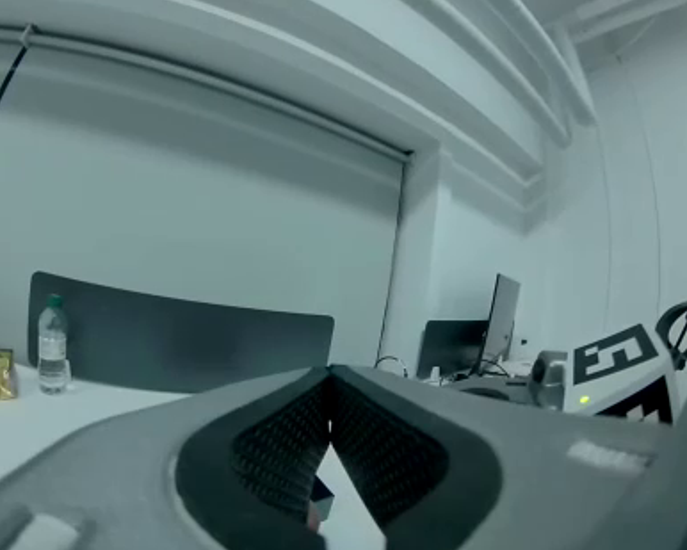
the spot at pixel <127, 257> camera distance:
74.7cm
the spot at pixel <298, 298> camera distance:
106.4cm
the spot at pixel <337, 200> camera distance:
111.3cm
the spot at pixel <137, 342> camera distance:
56.9cm
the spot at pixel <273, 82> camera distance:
84.6cm
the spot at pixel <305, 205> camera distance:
104.2cm
